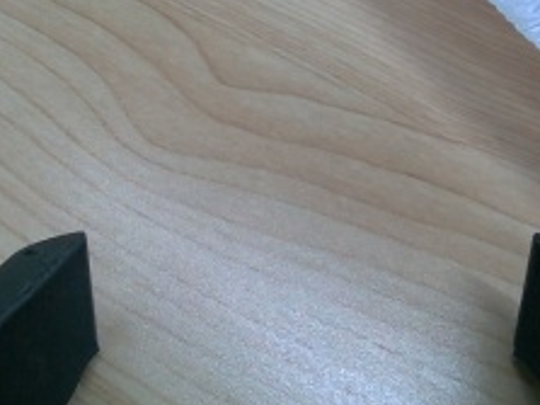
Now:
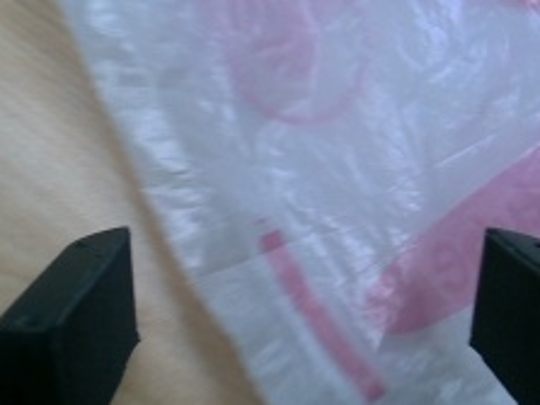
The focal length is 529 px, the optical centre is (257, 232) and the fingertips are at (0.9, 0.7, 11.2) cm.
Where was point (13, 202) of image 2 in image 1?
[320, 53]
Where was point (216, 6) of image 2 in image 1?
out of view
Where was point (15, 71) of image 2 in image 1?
out of view
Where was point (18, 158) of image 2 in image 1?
[316, 23]
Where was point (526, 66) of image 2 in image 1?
out of view
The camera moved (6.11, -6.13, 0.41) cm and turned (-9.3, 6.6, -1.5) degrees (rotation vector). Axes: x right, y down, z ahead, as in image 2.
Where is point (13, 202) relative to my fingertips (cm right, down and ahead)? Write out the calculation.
In image 1: (320, 53)
Lens distortion: small
Corrected for the turn = (320, 53) rotated by (9.3, -6.6, 1.5) degrees = (267, -46)
Parallax in x = 267 − 13 = 254 px
Pixels from centre = 267 − 257 = 10 px
Depth = (focal length × move right − pixels from centre × move ahead) ÷ parallax = (529 × 6.11 − 10 × 0.41) ÷ 254 = (3232.19 − 4.1) ÷ 254 = 3228.09 ÷ 254 = 12.7 cm
Right of the camera = (x − centre x) × depth ÷ focal length = (13 − 257) × 12.7 ÷ 529 = -5.9 cm
Down from the camera = (y − centre y) × depth ÷ focal length = (202 − 232) × 12.7 ÷ 529 = -0.7 cm
Offset = (right, down, depth) − fingertips = (-5.9, -0.7, 12.7) − (0.9, 0.7, 11.2) = (-6.8, -1.4, 1.5) cm
Between the fingers? no
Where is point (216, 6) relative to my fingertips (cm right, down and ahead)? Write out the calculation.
In image 1: out of view, so can't triangulate
Estimated depth ≈ 14.0 cm
Right of the camera = (x − centre x) × depth ÷ focal length = (216 − 257) × 14.0 ÷ 529 = -1.1 cm
Down from the camera = (y − centre y) × depth ÷ focal length = (6 − 232) × 14.0 ÷ 529 = -6.0 cm
Offset = (right, down, depth) − fingertips = (-1.1, -6.0, 14.0) − (0.9, 0.7, 11.2) = (-2.0, -6.7, 2.8) cm
Between the fingers? no
